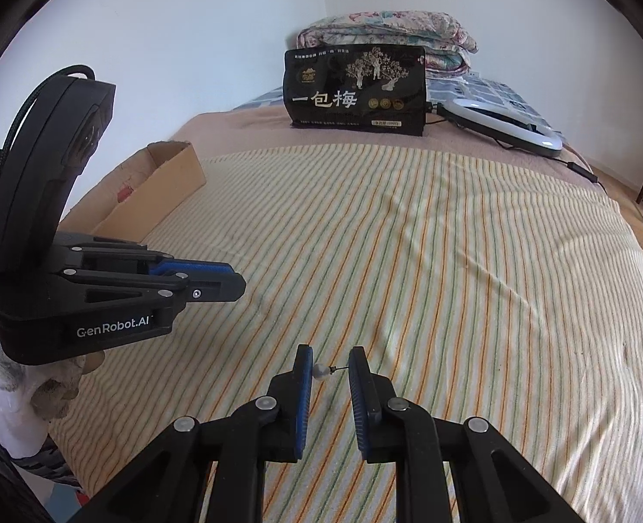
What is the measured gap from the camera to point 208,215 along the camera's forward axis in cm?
28.0

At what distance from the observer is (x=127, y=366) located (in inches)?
6.54

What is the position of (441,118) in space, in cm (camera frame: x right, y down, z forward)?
(22.4, -27.8, 42.0)

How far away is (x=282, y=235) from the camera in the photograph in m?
0.23

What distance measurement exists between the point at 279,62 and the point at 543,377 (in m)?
1.26

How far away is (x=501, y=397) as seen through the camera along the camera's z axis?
116mm

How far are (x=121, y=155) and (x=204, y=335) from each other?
1.911ft

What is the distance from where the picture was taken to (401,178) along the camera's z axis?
0.27 meters

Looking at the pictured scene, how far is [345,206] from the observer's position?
251mm

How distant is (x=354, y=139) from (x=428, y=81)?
0.75 m

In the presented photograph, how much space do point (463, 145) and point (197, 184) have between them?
38.7 cm

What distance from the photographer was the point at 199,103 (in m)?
0.64

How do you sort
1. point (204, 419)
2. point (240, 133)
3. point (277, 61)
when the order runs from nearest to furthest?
point (204, 419), point (240, 133), point (277, 61)

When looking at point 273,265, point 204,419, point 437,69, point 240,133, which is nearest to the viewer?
point 204,419

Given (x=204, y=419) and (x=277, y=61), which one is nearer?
(x=204, y=419)

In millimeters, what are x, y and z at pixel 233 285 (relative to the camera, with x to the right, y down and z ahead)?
(-55, 14, 160)

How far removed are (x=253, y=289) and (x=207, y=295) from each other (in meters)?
0.06

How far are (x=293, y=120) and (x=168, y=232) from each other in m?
0.30

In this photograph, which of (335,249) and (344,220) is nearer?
(335,249)

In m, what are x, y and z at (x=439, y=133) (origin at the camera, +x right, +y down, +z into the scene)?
(0.190, -0.213, 0.369)

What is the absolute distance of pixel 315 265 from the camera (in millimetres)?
205

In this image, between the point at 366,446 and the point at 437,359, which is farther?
the point at 437,359

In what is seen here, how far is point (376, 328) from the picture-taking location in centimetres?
16.3
